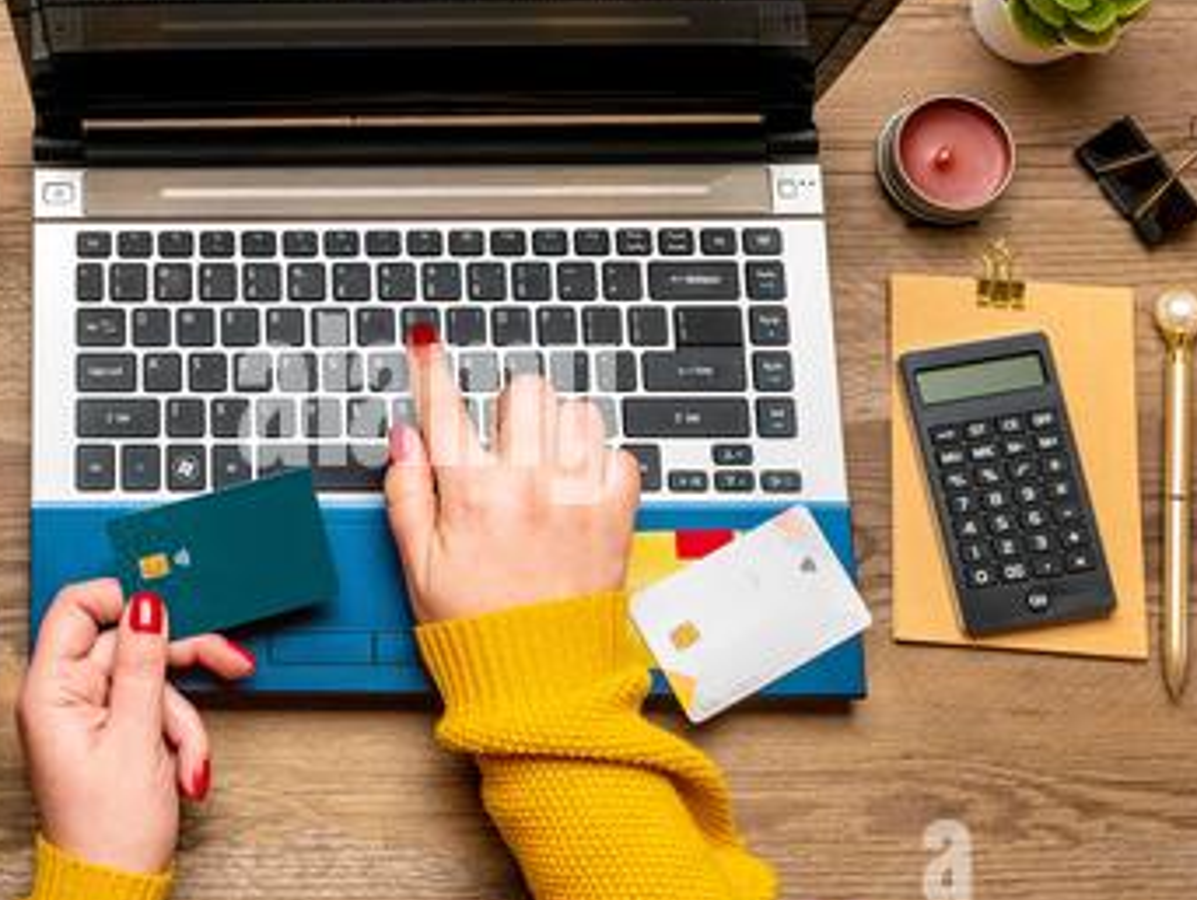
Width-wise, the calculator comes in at 6.1cm.
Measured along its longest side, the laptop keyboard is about 28.9cm.
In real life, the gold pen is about 17.1cm long.
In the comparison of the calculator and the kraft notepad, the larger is the kraft notepad.
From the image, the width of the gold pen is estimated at 1.0cm.
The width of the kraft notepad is 10.1cm.
